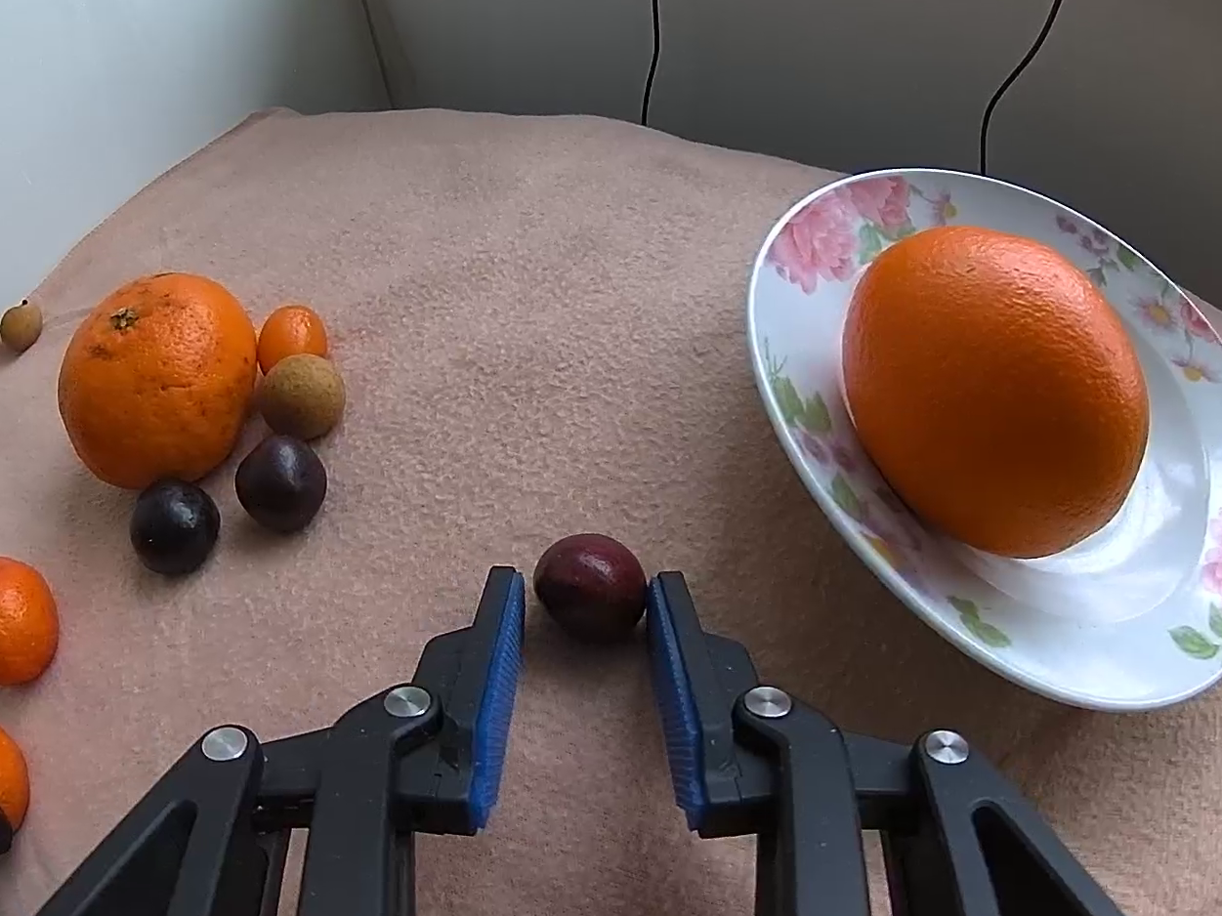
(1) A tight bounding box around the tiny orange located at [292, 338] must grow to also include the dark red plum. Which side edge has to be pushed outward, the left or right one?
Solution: right
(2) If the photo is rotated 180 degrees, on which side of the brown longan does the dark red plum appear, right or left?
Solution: left
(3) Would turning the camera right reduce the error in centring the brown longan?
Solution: no
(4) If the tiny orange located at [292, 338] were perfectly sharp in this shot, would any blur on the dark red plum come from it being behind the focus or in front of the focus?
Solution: in front of the focus
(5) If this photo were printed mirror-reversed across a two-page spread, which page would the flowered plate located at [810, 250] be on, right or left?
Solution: left
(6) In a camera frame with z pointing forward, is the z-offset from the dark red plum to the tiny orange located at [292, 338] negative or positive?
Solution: positive
